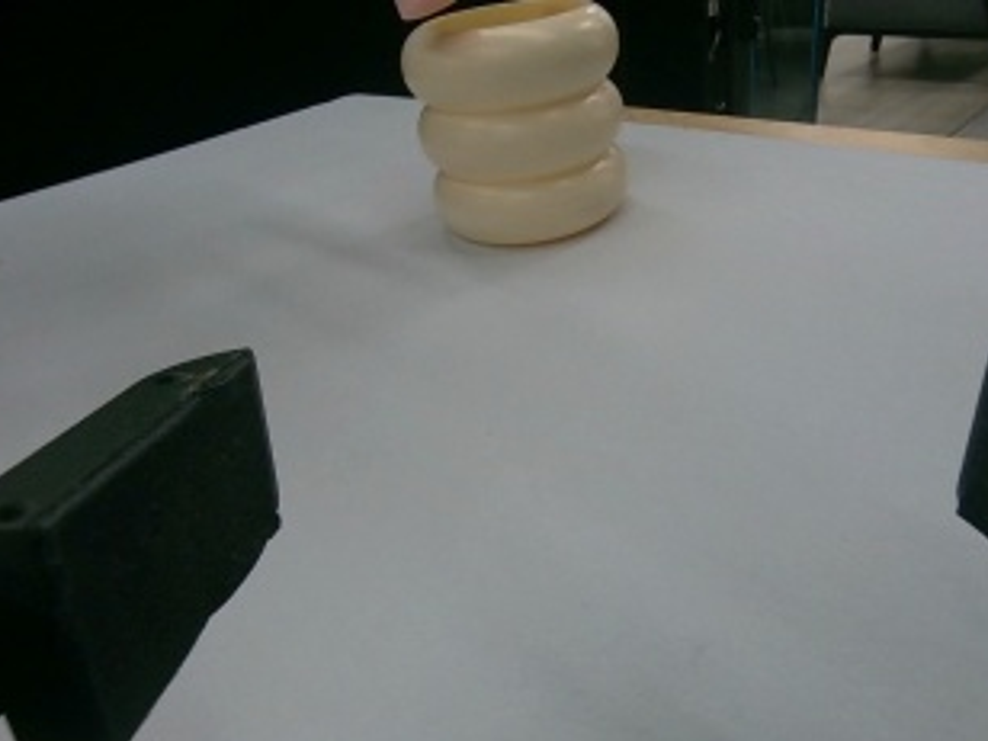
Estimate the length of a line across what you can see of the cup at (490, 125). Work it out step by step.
Actual size ≈ 9.7 cm
Edges: (420, 131), (621, 115)
Apparent size = √((621 − 420)² + (131 − 115)²) = 202 px
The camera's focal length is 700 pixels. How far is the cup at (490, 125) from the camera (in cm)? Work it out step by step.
Depth = focal length × actual size / apparent size = 700 × 9.7 / 202 = 33.6 cm
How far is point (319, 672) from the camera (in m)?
0.163
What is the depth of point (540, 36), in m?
0.295
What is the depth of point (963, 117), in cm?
259.6
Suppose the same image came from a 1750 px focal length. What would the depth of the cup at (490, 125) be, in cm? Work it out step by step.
Depth = focal length × actual size / apparent size = 1750 × 9.7 / 202 = 84.0 cm
